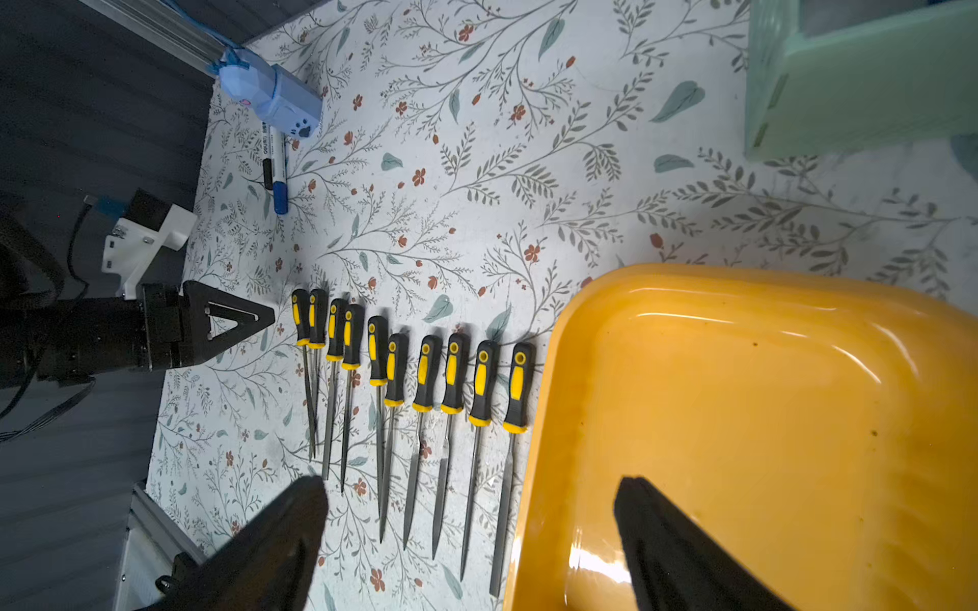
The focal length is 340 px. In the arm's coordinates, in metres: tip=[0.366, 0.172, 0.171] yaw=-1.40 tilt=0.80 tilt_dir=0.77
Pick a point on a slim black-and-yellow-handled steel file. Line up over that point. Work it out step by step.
Slim black-and-yellow-handled steel file: at (354, 310)
Going straight down, the gripper lands at: (594, 418)
Gap right in the picture ≈ -0.229 m
Gap up in the picture ≈ 0.081 m
Picture right, in the arm's axes = (cos(yaw), sin(yaw)) = (cos(-1.40), sin(-1.40)) = (0.170, -0.985)
Picture up, in the arm's axes = (-sin(yaw), cos(yaw)) = (0.985, 0.170)
Move = gap right · picture right + gap up · picture up = -0.229 · (0.170, -0.985) + 0.081 · (0.985, 0.170) = (0.041, 0.239) m
New position = tip + move = (0.366, 0.172) + (0.041, 0.239) = (0.407, 0.411) m
Length of the move = √(0.041² + 0.239²) = 0.242 m
Lined up to begin with (within 0.02 m)? 0.242 ≥ 0.02, so no
